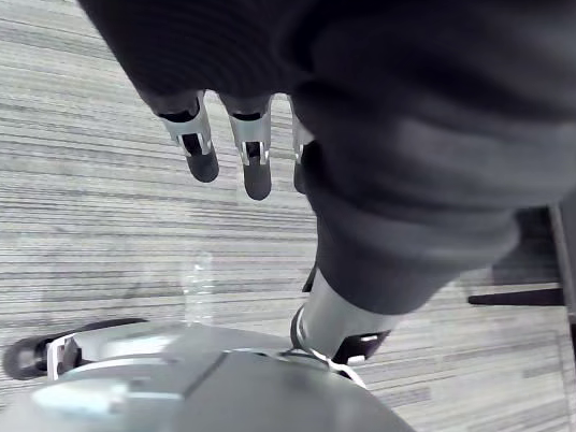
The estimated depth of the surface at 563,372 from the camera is 87 cm.
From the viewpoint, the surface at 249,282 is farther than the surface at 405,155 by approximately 51 cm.
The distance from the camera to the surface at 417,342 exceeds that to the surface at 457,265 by 62 cm.
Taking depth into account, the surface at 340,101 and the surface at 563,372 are 120 cm apart.
